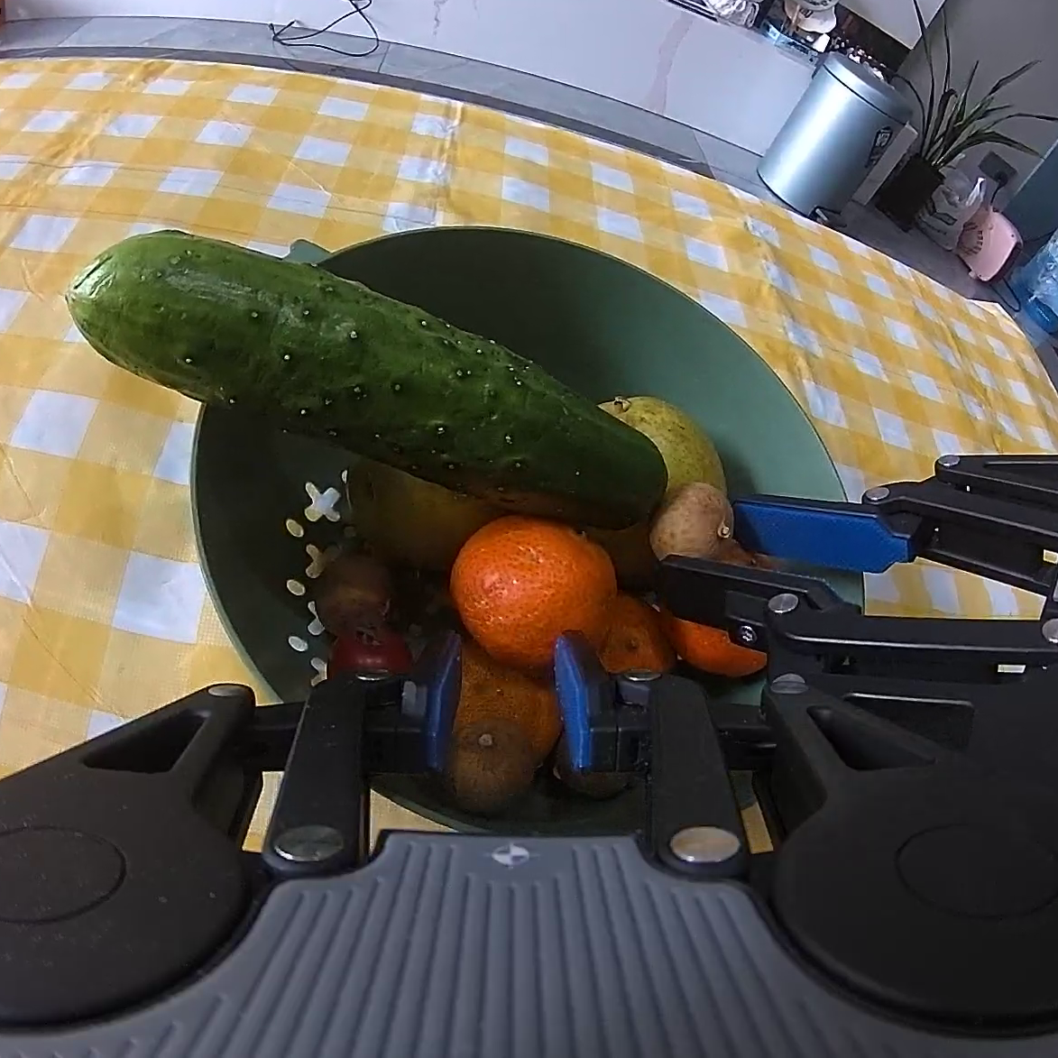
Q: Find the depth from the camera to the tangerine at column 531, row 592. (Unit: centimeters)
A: About 17 cm
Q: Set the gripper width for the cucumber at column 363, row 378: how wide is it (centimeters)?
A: About 4 cm
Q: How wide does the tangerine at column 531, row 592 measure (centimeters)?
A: About 5 cm
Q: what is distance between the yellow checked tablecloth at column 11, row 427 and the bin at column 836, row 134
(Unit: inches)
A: About 65 in
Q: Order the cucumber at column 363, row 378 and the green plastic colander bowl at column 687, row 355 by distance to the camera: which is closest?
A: The cucumber
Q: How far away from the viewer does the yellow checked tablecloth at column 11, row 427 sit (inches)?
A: About 8 in
